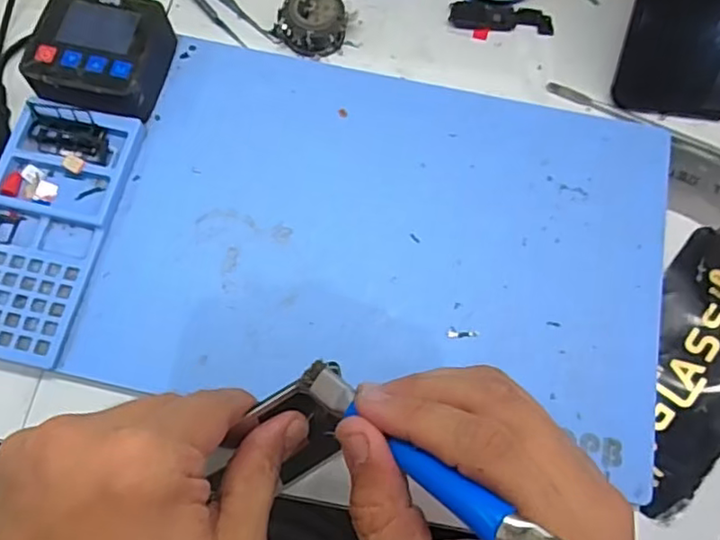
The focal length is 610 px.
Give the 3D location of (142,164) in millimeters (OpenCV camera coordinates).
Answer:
(-128, -62, 361)

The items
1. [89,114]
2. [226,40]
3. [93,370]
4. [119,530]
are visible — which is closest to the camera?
[119,530]

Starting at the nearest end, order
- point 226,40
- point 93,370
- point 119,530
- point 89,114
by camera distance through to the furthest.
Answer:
point 119,530 < point 93,370 < point 89,114 < point 226,40

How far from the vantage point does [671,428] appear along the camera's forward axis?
328mm

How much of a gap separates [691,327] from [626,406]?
0.224ft

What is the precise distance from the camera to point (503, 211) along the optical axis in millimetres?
361

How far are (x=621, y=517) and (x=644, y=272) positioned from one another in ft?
0.62

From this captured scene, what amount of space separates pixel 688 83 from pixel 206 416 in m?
0.35

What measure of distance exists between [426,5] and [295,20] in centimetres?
9.6

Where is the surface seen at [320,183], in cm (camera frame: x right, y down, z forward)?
(-2.4, -5.1, 36.5)

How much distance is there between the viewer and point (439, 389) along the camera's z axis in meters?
0.23

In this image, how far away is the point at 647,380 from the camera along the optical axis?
0.33m

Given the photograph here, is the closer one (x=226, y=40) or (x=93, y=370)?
(x=93, y=370)

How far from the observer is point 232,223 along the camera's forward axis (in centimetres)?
35.3

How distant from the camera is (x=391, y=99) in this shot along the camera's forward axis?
38.7 cm

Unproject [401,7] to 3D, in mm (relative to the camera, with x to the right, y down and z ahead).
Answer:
(28, -179, 420)

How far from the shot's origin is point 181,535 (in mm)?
187

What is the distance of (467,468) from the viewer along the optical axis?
0.19 meters

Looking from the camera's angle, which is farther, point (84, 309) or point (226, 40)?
point (226, 40)

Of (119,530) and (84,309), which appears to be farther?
(84,309)

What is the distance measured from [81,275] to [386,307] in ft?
0.55

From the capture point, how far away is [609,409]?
0.32m

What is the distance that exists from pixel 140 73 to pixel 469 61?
0.21m
